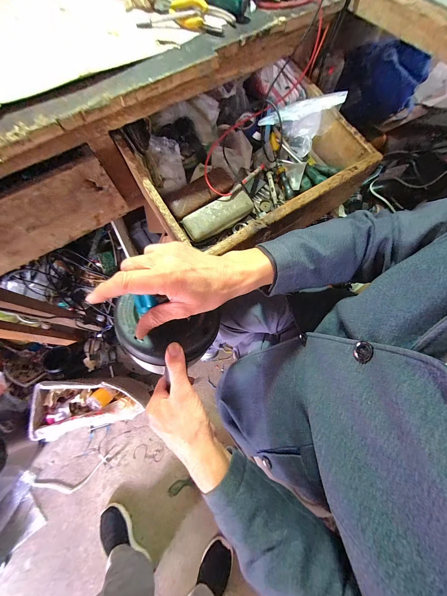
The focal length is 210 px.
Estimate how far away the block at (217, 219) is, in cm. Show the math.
Edges: (186, 233), (250, 199)
Actual size ≈ 14.5 cm
Size in the image = √((250 − 186)² + (233 − 199)²) = 72 px
Distance = focal length × actual size / size in the image = 210 × 14.5 / 72 = 42.3 cm
